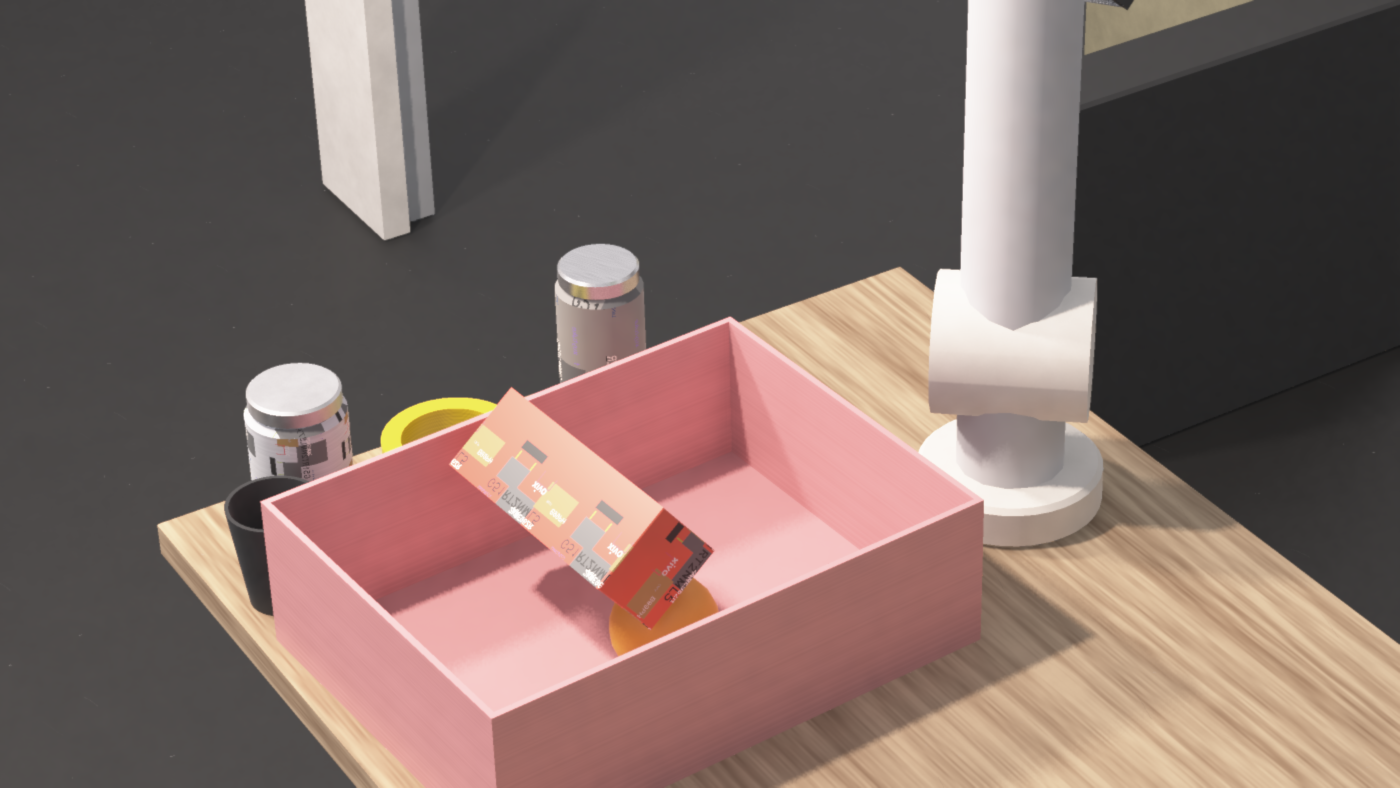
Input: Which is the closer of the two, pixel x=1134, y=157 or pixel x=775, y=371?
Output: pixel x=775, y=371
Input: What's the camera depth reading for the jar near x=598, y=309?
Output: 8.4 feet
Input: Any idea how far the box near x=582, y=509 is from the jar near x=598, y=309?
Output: 1.0 feet
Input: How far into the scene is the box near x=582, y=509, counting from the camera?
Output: 7.5 feet
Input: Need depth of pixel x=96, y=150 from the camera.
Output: 14.4 feet
